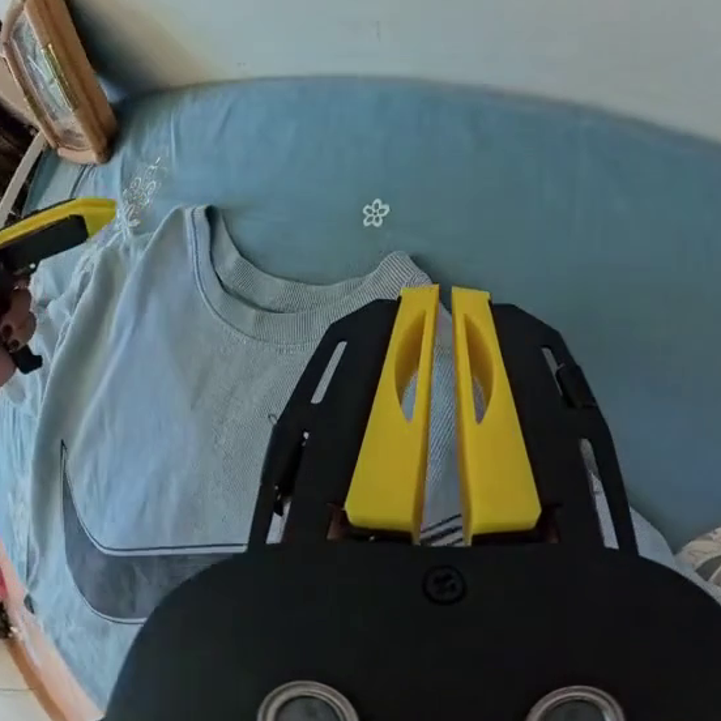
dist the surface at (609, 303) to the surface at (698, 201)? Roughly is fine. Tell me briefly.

The surface at (609, 303) and the surface at (698, 201) sit about 5 inches from each other.

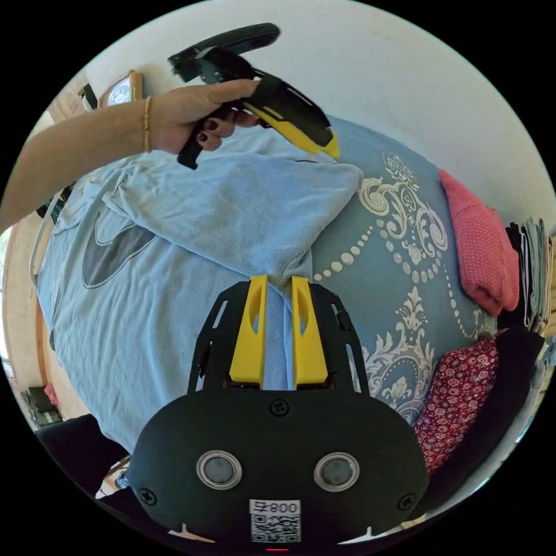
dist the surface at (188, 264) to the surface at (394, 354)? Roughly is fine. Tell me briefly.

The surface at (188, 264) and the surface at (394, 354) sit about 14 inches from each other.

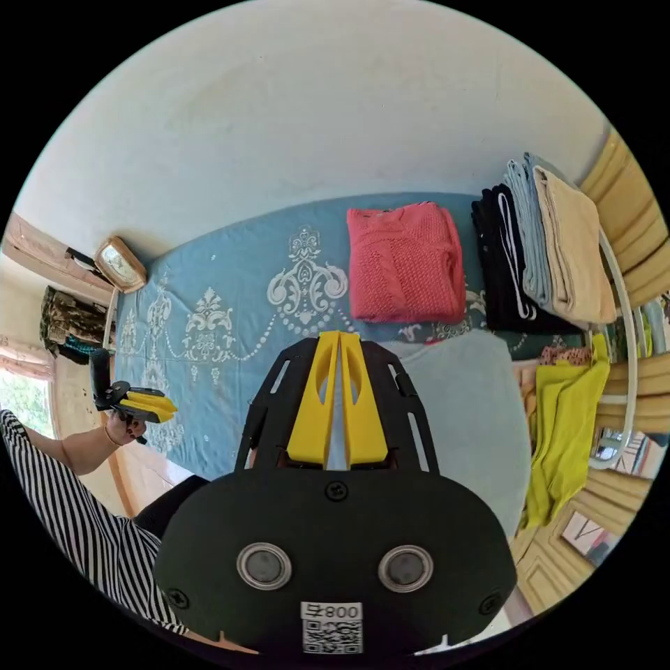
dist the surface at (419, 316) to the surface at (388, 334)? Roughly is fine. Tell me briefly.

The surface at (419, 316) and the surface at (388, 334) sit about 4 inches from each other.

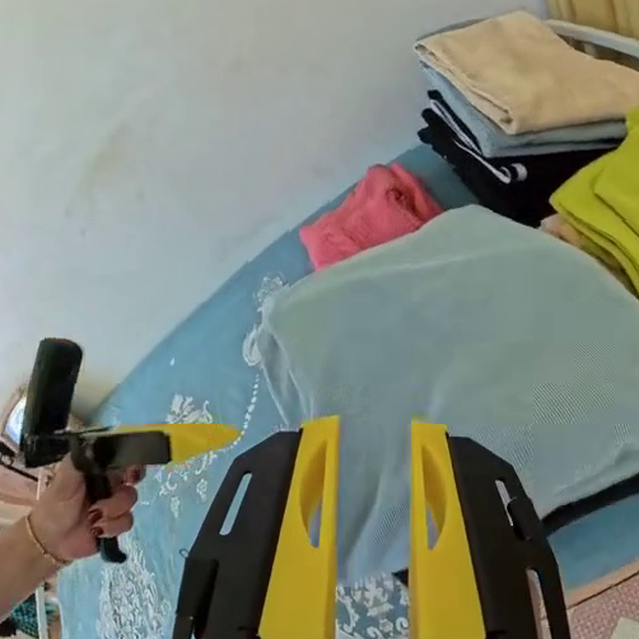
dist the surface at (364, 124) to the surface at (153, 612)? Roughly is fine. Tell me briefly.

The surface at (364, 124) and the surface at (153, 612) sit about 56 inches from each other.

